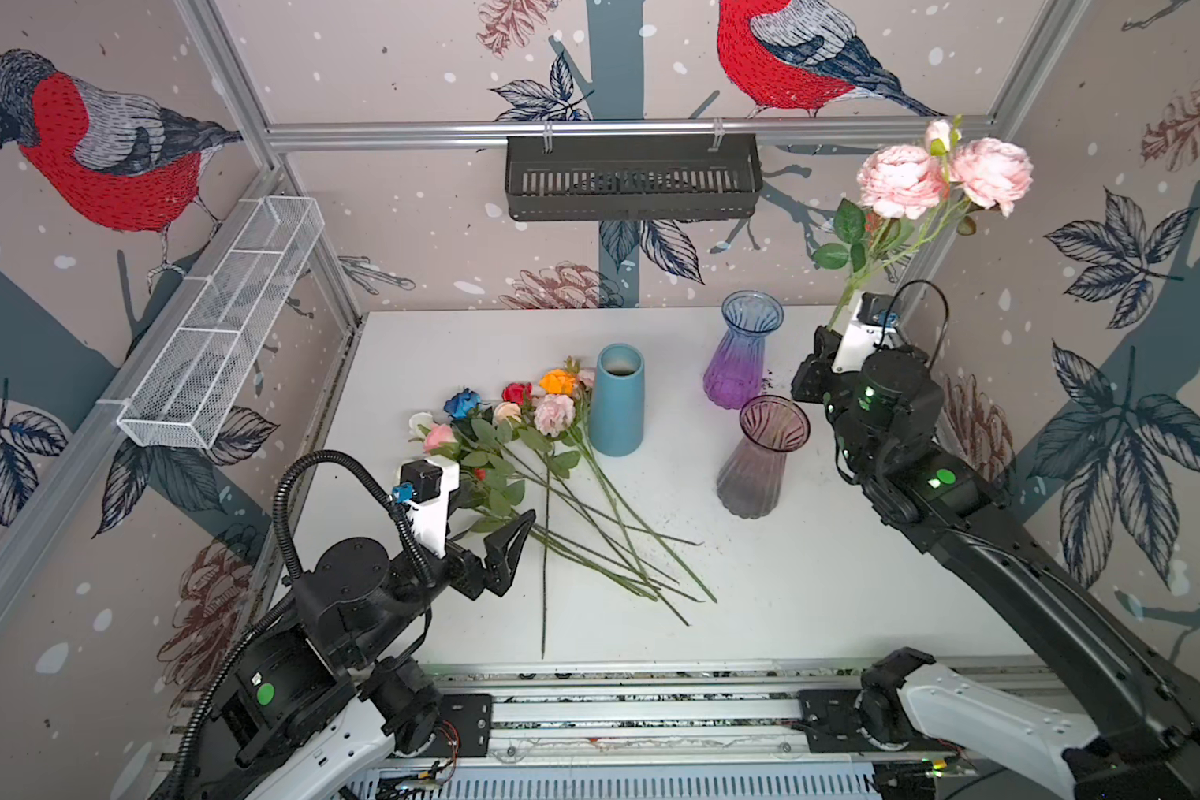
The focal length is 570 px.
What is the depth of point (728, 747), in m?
0.732
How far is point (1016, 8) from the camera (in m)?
0.846
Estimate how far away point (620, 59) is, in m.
0.918
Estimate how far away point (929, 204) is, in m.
0.560
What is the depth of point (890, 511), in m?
0.522
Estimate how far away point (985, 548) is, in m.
0.473
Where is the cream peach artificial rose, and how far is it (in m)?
(504, 410), 1.036 m
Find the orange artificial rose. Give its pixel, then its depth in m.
(560, 381), 1.071 m
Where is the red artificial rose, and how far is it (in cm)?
(513, 392), 106.9 cm
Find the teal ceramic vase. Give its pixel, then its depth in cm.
(619, 389), 88.5 cm
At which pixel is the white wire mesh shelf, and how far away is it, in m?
(214, 329), 0.790 m
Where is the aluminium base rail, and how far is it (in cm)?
(601, 734), 74.6 cm
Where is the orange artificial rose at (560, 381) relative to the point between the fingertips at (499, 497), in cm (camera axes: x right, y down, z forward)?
4.4, -11.7, 42.3
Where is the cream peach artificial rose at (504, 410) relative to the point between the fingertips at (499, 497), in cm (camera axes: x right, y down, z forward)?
-5.5, -6.6, 38.8
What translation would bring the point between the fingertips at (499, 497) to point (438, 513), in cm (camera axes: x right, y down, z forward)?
-4.0, -1.0, -10.4
